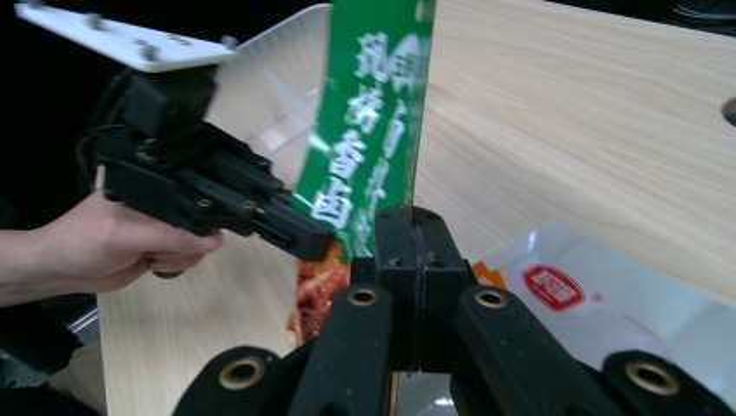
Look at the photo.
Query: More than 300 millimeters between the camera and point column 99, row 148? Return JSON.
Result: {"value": false}
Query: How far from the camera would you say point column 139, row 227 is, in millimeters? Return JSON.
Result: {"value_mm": 224}
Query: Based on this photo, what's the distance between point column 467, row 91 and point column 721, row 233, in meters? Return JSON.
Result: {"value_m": 0.243}
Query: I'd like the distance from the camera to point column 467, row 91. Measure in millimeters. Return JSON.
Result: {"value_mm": 395}
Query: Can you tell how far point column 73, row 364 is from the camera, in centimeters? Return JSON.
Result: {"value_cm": 41.3}
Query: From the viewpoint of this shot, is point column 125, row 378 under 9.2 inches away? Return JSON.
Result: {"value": false}
